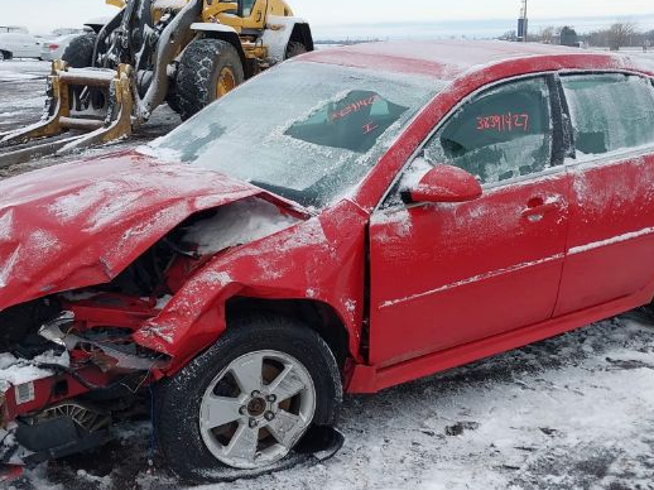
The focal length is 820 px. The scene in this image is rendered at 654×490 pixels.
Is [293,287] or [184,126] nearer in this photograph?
[293,287]

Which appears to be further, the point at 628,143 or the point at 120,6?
the point at 120,6

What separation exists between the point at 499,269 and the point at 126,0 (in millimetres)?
9681

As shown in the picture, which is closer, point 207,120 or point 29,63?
point 207,120

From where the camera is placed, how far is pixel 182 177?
3500 mm

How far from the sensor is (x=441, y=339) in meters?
3.59

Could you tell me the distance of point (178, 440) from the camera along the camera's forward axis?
3.03 metres

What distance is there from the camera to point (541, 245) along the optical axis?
3.76 metres

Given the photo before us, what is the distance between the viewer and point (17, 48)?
126 feet

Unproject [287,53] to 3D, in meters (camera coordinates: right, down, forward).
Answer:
(-0.66, -3.19, 13.87)

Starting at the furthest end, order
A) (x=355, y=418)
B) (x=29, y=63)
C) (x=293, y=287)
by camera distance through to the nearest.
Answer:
(x=29, y=63) → (x=355, y=418) → (x=293, y=287)

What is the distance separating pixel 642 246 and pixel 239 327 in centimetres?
230

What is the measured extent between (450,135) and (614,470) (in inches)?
61.2

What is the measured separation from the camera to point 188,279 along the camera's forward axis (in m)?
2.98

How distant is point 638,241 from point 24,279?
9.72ft

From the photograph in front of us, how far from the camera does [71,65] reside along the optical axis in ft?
40.3

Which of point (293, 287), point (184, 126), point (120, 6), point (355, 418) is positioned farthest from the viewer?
point (120, 6)

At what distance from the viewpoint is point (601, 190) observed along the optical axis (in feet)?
13.0

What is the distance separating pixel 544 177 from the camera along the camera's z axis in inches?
149

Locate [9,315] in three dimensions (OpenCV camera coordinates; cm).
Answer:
(-116, 26, 298)

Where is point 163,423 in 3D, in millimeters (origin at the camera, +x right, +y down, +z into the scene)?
(-603, 660, 3001)

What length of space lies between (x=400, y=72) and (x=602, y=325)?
2.05 metres

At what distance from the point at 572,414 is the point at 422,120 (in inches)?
60.0
